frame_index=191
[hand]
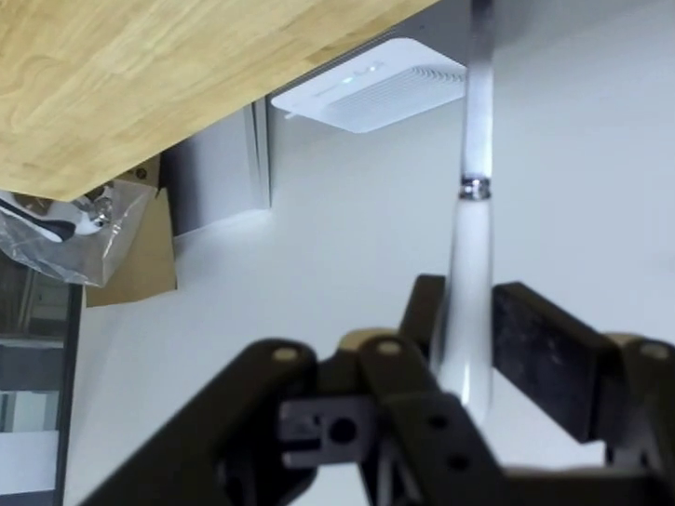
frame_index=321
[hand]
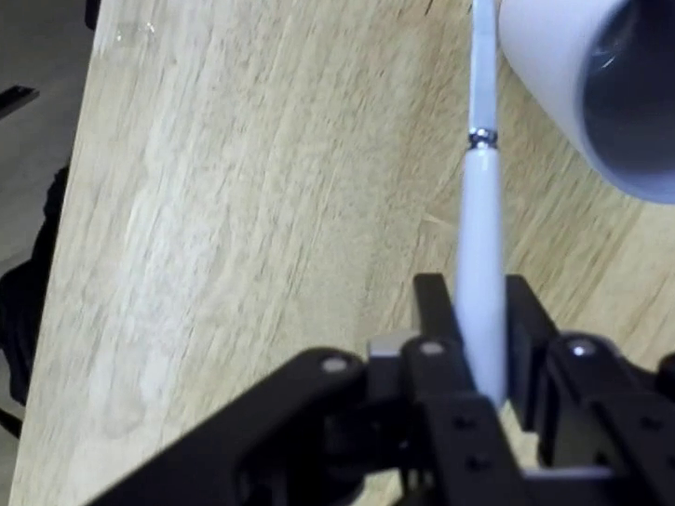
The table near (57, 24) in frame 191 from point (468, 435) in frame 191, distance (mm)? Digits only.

621

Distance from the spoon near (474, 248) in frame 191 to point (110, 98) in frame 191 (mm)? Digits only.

681

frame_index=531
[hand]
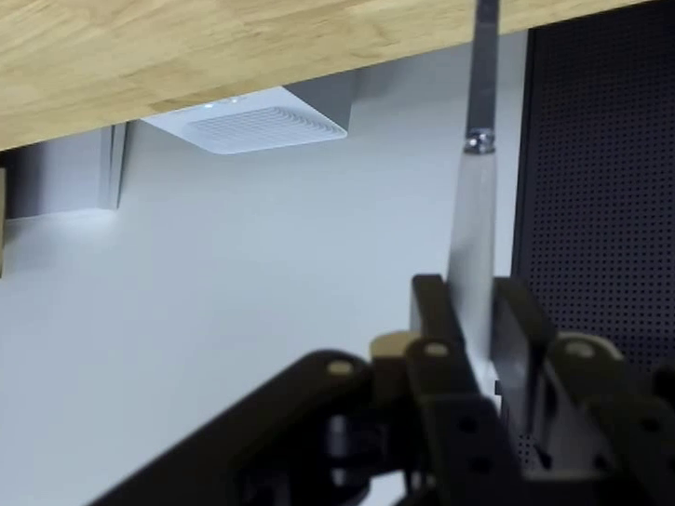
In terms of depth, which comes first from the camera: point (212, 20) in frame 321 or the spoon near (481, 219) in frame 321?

spoon near (481, 219) in frame 321

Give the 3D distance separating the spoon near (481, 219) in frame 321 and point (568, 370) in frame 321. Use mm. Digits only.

51

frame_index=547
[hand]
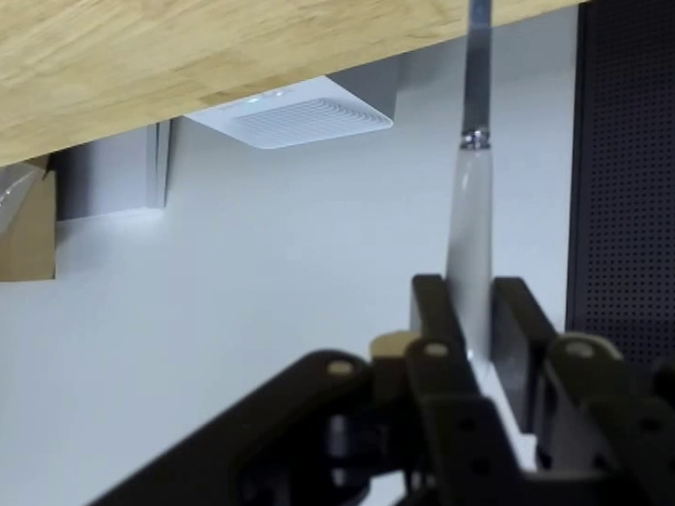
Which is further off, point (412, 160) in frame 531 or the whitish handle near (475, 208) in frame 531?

point (412, 160) in frame 531

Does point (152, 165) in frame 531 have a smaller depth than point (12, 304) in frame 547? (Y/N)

Y

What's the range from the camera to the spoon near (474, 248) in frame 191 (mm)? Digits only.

161

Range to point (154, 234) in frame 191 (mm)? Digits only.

1885

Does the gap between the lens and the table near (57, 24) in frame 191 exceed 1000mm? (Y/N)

N

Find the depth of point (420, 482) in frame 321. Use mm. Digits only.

101

